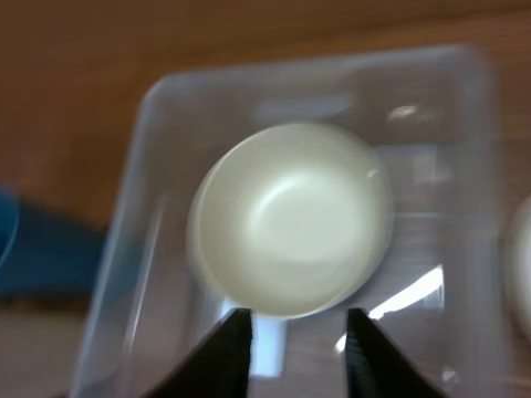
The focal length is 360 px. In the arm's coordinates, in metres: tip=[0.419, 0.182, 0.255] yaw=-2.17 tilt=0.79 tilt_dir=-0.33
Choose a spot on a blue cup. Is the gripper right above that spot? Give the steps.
Blue cup: pixel (19, 250)
Going straight down, the gripper lands at: (366, 322)
Offset right in the image ≈ -0.250 m
Offset up in the image ≈ 0.051 m
Image right, in the arm's axes = (cos(yaw), sin(yaw)) = (cos(-2.17), sin(-2.17)) = (-0.564, -0.826)
Image up, in the arm's axes = (-sin(yaw), cos(yaw)) = (0.826, -0.564)
Move = offset right × image right + offset up × image up = -0.250 × (-0.564, -0.826) + 0.051 × (0.826, -0.564) = (0.183, 0.178) m
Goal = tip + move = (0.419, 0.182) + (0.183, 0.178) = (0.602, 0.360) m
Length of the move = √(0.183² + 0.178²) = 0.255 m
Lined up (within 0.02 m)? 0.255 ≥ 0.02, so no
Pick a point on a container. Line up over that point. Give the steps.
Container: pixel (407, 97)
Going straight down, the gripper lands at: (366, 322)
Offset right in the image ≈ 0.050 m
Offset up in the image ≈ 0.178 m
Image right, in the arm's axes = (cos(yaw), sin(yaw)) = (cos(-2.17), sin(-2.17)) = (-0.564, -0.826)
Image up, in the arm's axes = (-sin(yaw), cos(yaw)) = (0.826, -0.564)
Move = offset right × image right + offset up × image up = 0.050 × (-0.564, -0.826) + 0.178 × (0.826, -0.564) = (0.119, -0.142) m
Goal = tip + move = (0.419, 0.182) + (0.119, -0.142) = (0.538, 0.040) m
Length of the move = √(0.119² + (-0.142)²) = 0.185 m
Lined up to begin with (within 0.02 m)? 0.185 ≥ 0.02, so no
